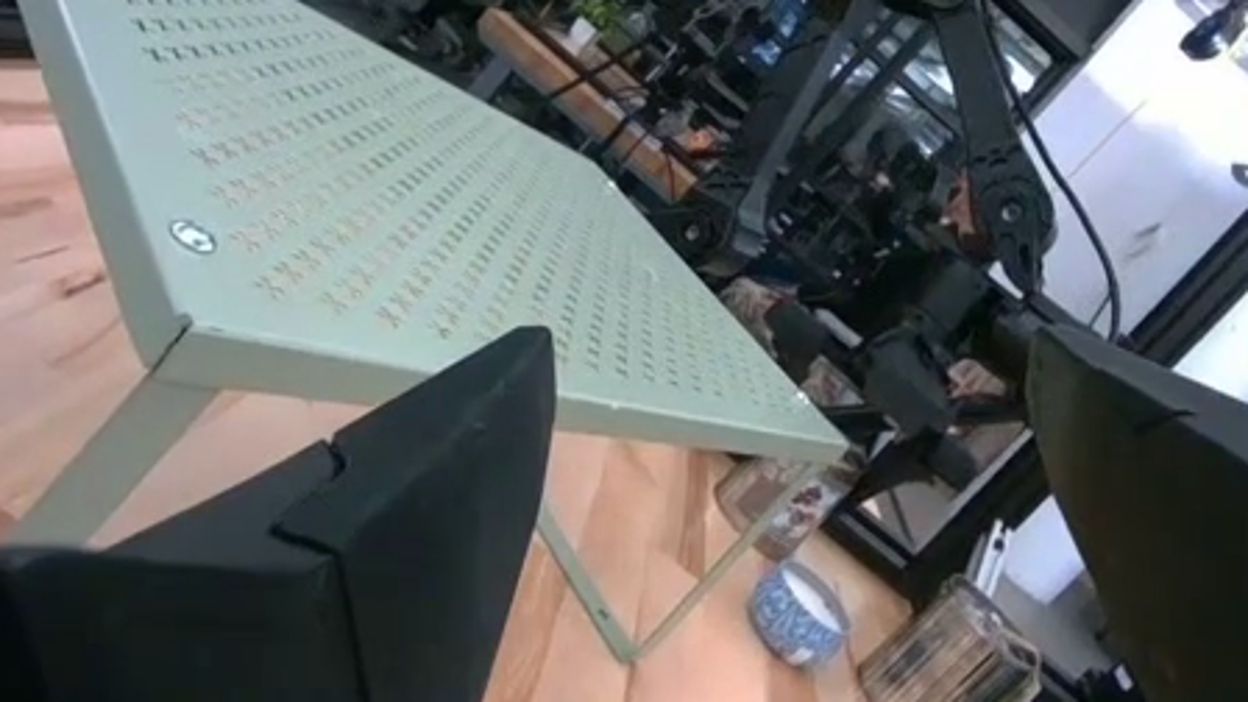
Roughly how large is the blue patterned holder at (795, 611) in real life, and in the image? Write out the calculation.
Actual size ≈ 6.7 cm
Opposite edges: (762, 580), (835, 653)
Apparent size = √((835 - 762)² + (653 - 580)²) = 103 px
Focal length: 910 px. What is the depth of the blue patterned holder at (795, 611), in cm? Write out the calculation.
Distance from the camera = focal length · actual size / apparent size = 910 · 6.7 / 103 = 59.2 cm
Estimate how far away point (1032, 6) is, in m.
4.248
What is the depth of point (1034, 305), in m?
0.649
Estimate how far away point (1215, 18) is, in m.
3.903
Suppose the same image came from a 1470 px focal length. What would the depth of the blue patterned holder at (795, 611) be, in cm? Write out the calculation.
Distance from the camera = focal length · actual size / apparent size = 1470 · 6.7 / 103 = 95.6 cm
